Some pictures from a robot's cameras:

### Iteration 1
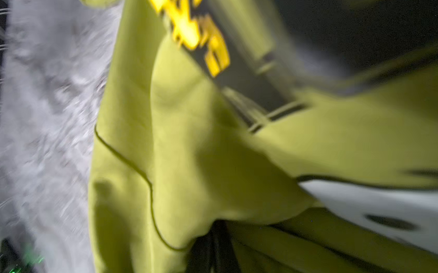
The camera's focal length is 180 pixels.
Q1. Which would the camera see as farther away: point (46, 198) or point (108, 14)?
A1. point (46, 198)

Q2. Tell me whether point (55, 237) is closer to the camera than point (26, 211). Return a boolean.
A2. true

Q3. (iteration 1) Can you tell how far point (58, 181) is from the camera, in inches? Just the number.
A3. 11.1

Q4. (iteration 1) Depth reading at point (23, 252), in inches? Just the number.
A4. 13.5


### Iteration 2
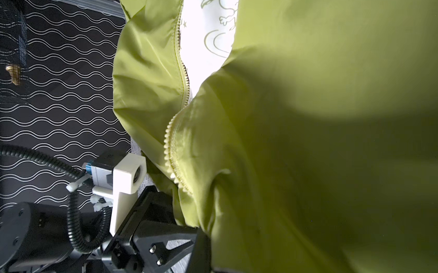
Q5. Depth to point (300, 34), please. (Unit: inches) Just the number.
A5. 3.8

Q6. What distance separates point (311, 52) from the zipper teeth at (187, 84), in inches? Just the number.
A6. 6.8

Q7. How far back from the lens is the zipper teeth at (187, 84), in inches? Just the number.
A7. 9.4

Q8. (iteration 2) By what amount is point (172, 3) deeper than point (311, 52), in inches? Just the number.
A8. 5.6

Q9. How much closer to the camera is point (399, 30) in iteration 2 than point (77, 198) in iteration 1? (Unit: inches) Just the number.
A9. 7.5


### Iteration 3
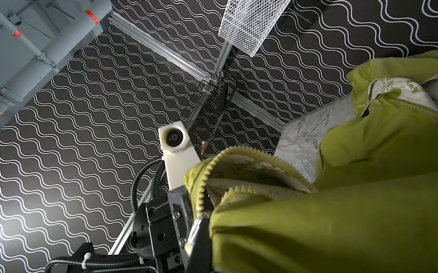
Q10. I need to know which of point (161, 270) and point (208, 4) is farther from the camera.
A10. point (208, 4)

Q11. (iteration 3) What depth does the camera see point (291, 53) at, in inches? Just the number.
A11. 21.9


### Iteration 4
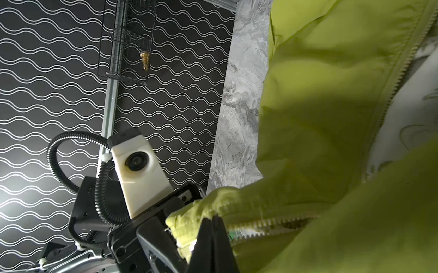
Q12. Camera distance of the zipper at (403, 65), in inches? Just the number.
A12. 7.0

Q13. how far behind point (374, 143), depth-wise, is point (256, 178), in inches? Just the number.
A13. 8.7

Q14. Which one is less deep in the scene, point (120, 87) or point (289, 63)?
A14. point (289, 63)

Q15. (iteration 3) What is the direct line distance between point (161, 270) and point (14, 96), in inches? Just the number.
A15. 100.9

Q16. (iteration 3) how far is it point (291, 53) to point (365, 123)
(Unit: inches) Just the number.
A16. 12.4

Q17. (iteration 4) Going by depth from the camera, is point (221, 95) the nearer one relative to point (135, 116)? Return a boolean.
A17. false

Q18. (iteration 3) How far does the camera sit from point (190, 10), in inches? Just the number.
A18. 23.3

